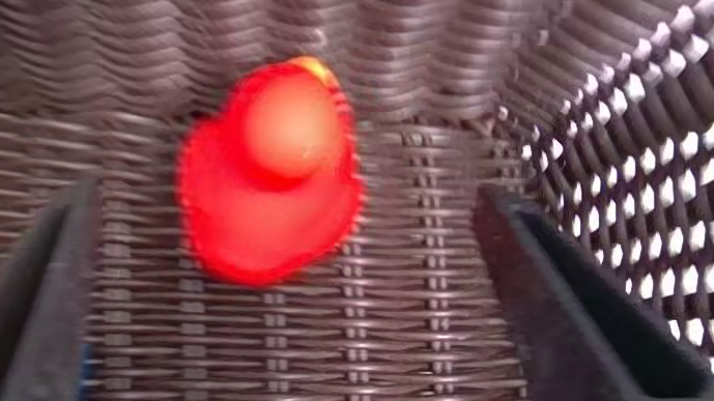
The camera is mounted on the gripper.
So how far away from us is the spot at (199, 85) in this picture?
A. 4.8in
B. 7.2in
B
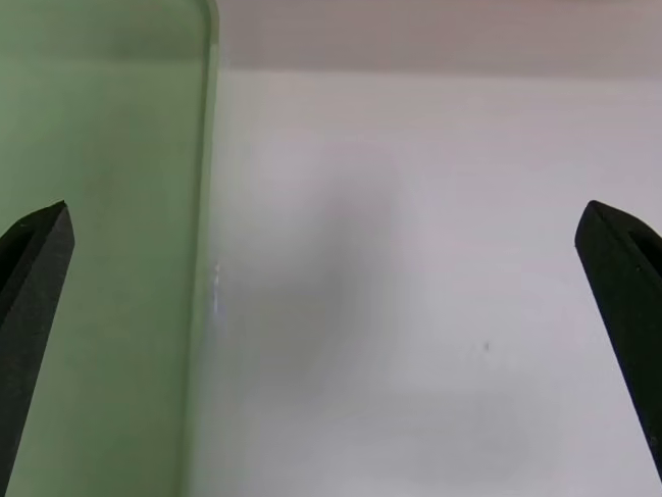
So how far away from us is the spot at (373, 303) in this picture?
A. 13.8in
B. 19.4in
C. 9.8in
C
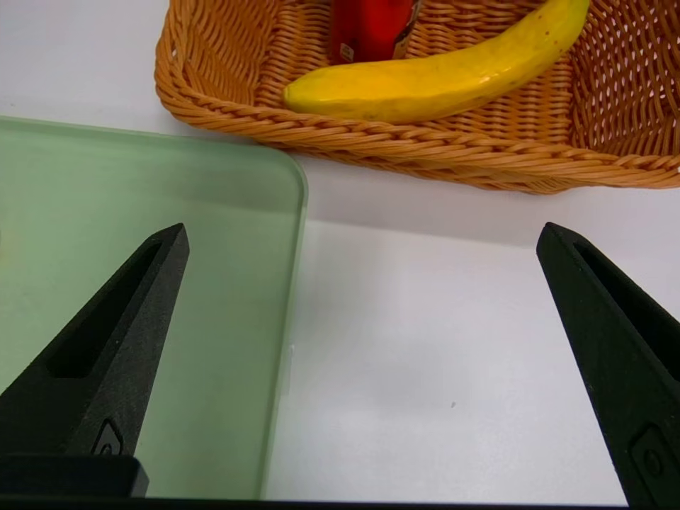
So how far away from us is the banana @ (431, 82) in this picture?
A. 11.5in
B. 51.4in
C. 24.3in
A
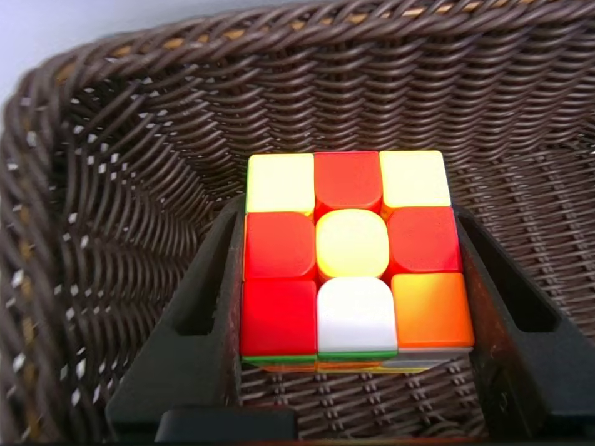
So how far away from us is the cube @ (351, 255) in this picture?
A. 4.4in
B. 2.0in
A
